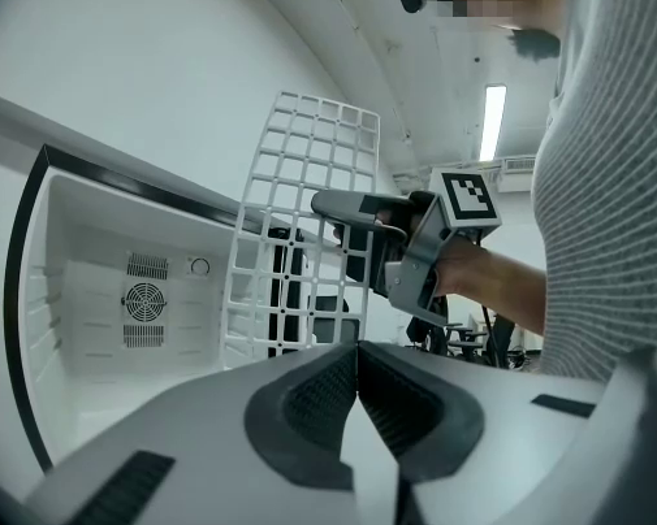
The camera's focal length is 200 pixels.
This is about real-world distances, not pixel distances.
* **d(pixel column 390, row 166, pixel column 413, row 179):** 0.5 m.
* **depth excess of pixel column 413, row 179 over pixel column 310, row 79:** 1.8 m.
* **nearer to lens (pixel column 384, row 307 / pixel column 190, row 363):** Pixel column 190, row 363.
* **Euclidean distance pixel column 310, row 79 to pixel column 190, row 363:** 1.9 m.
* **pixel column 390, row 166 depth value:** 2.7 m.
